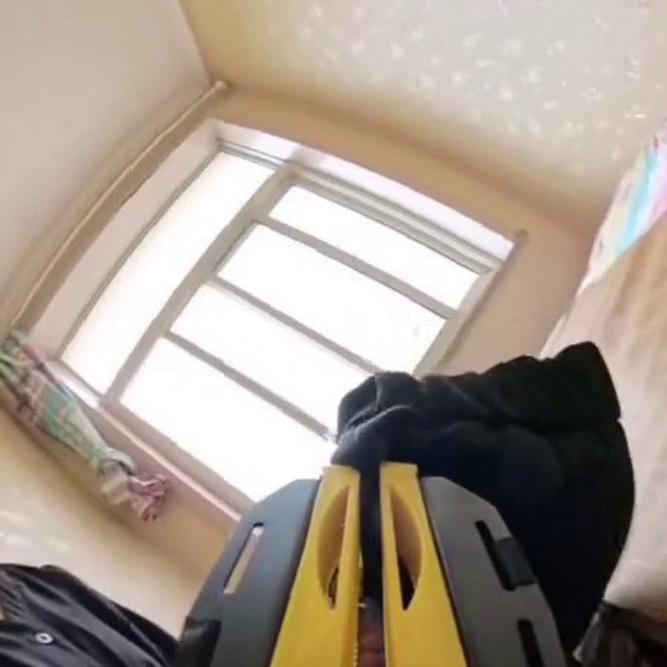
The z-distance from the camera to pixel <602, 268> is 108 cm.
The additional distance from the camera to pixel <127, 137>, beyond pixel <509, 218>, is 40 cm.
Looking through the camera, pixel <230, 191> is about 251 cm away.
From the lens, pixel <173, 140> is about 238 cm away.
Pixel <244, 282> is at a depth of 222 cm.
